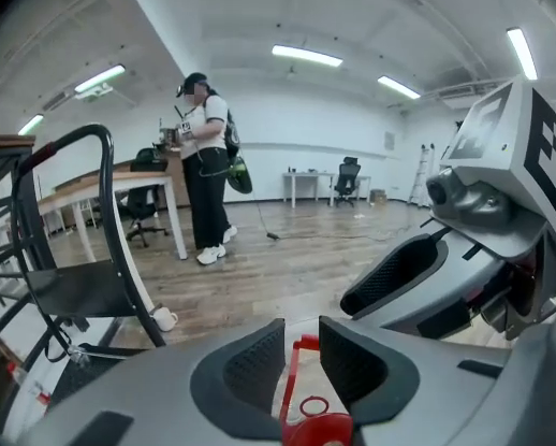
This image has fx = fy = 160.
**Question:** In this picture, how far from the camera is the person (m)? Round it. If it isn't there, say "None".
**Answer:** 1.2

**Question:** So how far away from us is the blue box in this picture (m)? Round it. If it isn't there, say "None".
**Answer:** None

